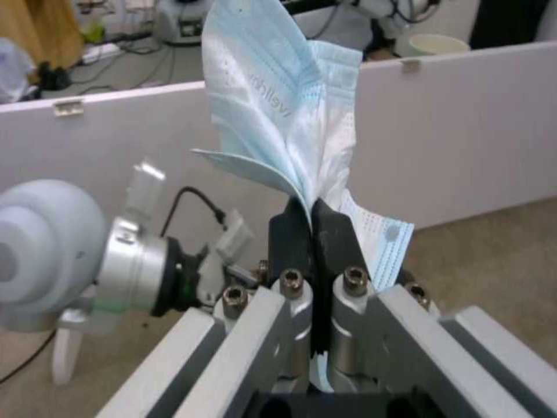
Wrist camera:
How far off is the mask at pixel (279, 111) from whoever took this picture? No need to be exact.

The mask at pixel (279, 111) sits 13 cm from the camera.

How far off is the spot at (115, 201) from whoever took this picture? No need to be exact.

The spot at (115, 201) sits 59 cm from the camera.

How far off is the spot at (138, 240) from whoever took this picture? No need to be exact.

The spot at (138, 240) sits 29 cm from the camera.

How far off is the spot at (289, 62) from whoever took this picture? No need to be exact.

The spot at (289, 62) sits 13 cm from the camera.

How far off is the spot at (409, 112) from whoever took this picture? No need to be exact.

The spot at (409, 112) sits 68 cm from the camera.

